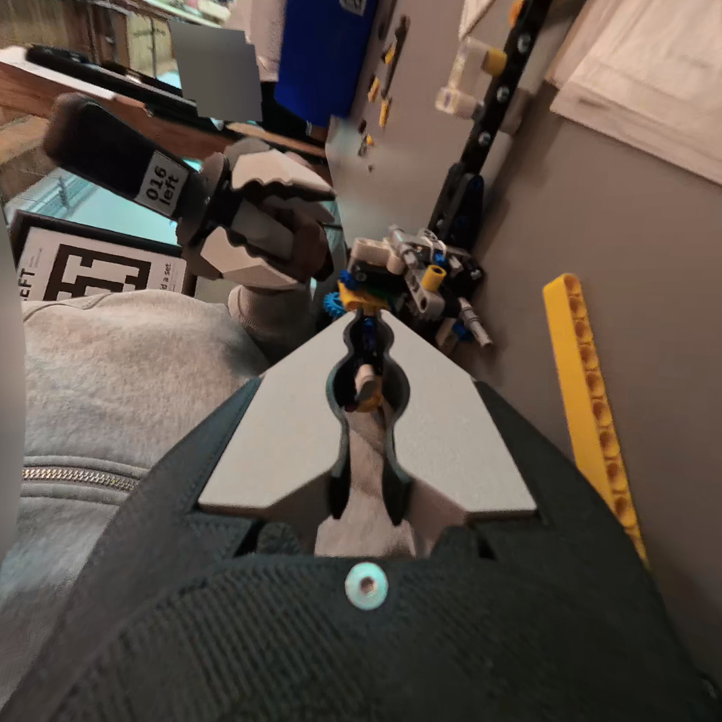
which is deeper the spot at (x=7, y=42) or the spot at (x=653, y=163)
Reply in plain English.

Of the spot at (x=7, y=42) and the spot at (x=653, y=163), the one with the larger depth is the spot at (x=7, y=42).

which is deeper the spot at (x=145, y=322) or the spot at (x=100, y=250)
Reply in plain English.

Of the spot at (x=145, y=322) and the spot at (x=100, y=250), the one with the larger depth is the spot at (x=100, y=250).

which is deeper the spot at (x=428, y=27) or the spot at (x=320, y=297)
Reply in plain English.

Of the spot at (x=428, y=27) and the spot at (x=320, y=297), the one with the larger depth is the spot at (x=320, y=297).

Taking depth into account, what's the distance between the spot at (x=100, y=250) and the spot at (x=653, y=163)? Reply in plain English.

Measured point to point, the spot at (x=100, y=250) and the spot at (x=653, y=163) are 85.6 centimetres apart.

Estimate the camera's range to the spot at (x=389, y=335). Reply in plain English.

The distance between the lens and the spot at (x=389, y=335) is 11.5 centimetres.

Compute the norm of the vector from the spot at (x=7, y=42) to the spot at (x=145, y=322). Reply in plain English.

The vector from the spot at (x=7, y=42) to the spot at (x=145, y=322) has a length of 527.5 centimetres.

